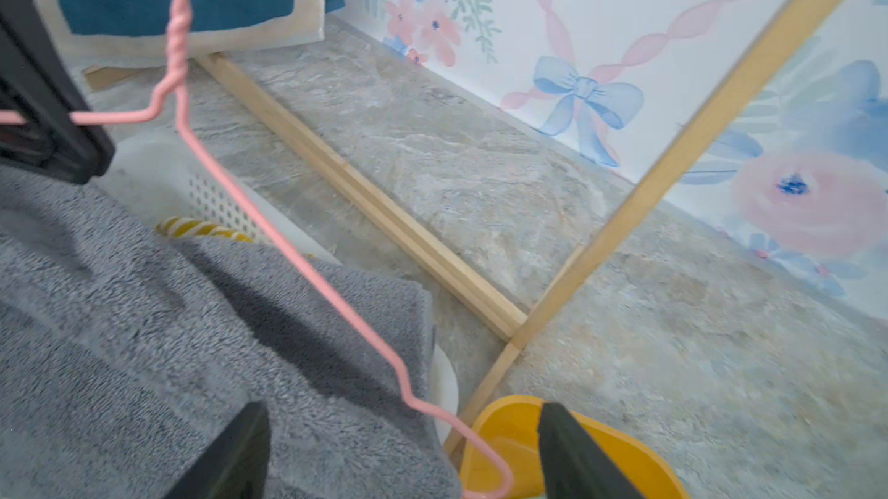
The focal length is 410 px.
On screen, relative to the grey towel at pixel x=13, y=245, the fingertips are lower.
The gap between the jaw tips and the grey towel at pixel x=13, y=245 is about 22.3 cm.
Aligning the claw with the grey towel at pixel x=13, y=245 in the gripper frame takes 19.5 cm left and 2.6 cm down.
